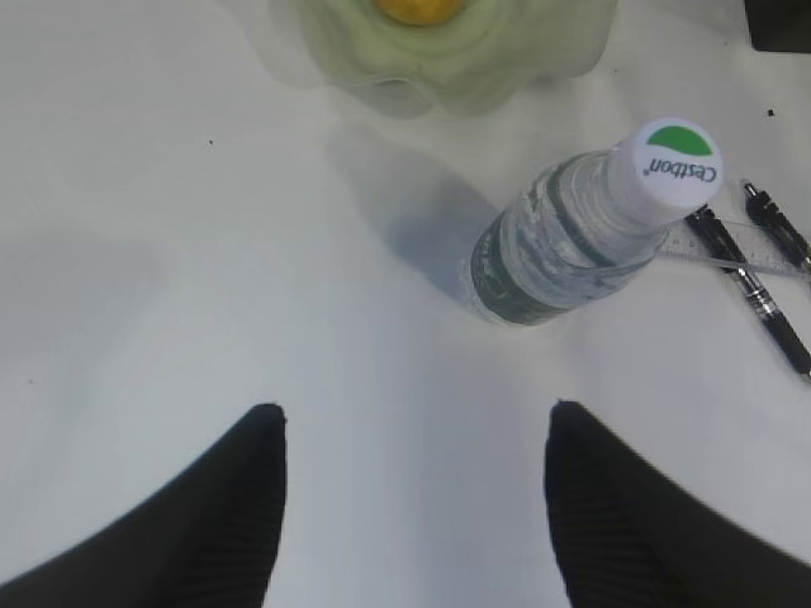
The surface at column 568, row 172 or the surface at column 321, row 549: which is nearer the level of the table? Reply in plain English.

It's the surface at column 321, row 549.

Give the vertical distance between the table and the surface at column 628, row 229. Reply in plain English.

Its height is 151 mm.

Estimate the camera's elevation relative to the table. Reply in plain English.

It's 346 mm up.

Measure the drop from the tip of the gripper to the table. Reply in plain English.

The tips are 223 mm up.

